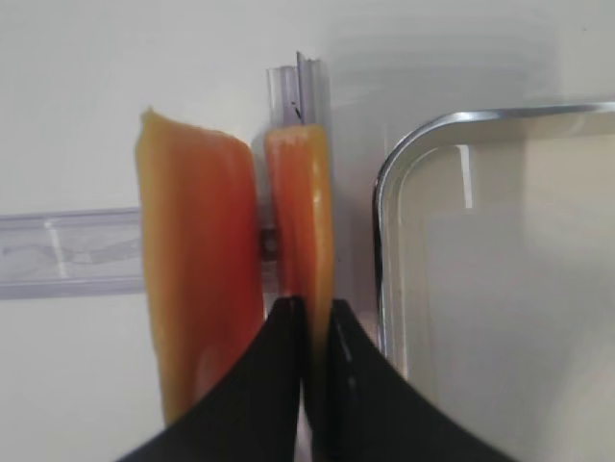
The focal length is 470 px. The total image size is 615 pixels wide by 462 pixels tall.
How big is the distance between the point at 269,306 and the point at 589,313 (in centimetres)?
12.3

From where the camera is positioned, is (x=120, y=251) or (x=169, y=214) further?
(x=120, y=251)

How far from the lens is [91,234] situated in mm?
194

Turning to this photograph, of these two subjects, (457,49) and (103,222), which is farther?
(103,222)

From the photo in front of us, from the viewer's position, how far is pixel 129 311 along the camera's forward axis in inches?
7.82

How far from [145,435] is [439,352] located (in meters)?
0.131

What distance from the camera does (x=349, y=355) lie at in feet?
0.288

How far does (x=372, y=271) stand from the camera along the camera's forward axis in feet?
0.610

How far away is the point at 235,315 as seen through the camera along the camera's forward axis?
0.441 feet

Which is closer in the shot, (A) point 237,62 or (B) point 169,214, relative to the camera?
(B) point 169,214

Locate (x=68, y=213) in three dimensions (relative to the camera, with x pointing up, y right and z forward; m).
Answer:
(-0.001, -0.098, 0.193)

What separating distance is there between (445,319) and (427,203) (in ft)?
0.154

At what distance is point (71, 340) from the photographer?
20.3 cm

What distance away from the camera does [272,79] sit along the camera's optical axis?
17.8cm

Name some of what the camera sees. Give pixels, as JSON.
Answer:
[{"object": "cheese", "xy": [300, 206]}]

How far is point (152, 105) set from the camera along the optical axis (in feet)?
0.603

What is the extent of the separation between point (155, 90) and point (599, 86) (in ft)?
0.533

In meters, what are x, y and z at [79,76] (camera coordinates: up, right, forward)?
(0.052, -0.089, 0.185)
